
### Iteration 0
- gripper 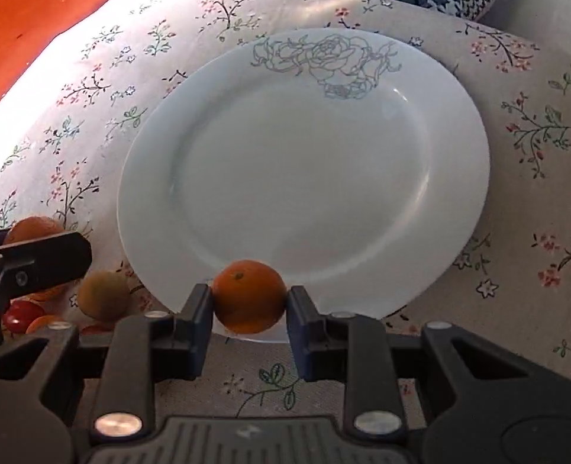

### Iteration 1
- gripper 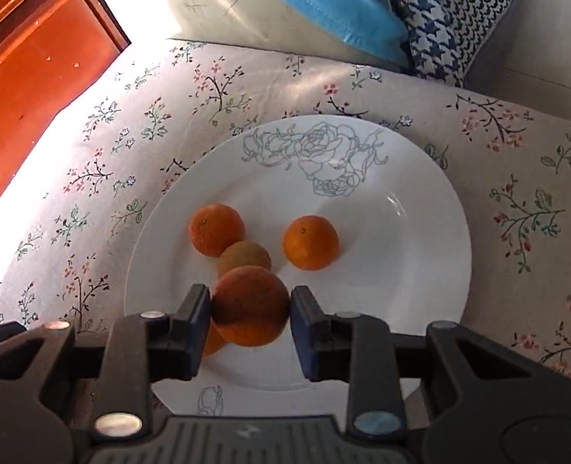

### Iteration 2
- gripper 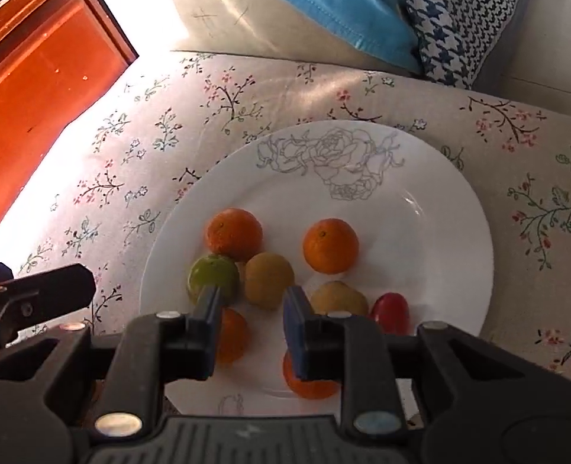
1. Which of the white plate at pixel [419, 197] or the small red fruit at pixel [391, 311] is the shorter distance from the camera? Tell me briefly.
Should be the small red fruit.
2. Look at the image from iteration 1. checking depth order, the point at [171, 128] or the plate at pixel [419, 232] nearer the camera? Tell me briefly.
The nearer one is the plate at pixel [419, 232].
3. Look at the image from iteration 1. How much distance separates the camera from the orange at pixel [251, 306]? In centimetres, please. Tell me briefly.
13.7 centimetres, roughly.
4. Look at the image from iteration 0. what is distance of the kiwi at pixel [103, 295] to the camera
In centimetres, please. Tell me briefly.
Maybe 20.6 centimetres.
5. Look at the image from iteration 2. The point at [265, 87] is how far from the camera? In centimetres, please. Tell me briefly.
That's 33.9 centimetres.
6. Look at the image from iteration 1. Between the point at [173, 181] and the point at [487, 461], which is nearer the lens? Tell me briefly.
I'd say the point at [487, 461].
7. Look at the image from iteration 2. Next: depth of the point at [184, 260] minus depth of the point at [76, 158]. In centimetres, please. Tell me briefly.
Something like -12.6 centimetres.
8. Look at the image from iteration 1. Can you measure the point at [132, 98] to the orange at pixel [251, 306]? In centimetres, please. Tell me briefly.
Around 33.0 centimetres.
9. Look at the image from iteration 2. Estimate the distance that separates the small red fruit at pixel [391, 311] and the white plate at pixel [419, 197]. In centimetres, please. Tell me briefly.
About 7.2 centimetres.
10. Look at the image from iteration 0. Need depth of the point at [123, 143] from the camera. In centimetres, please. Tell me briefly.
The depth is 28.4 centimetres.
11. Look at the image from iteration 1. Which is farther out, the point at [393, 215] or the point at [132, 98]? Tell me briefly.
It's the point at [132, 98].
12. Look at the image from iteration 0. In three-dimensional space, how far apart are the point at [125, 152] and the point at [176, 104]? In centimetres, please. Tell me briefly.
They're about 4.9 centimetres apart.
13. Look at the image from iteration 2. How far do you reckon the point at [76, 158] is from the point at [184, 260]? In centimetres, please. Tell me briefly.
Roughly 21.0 centimetres.
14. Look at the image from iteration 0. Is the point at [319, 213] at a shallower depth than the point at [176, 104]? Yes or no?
Yes.
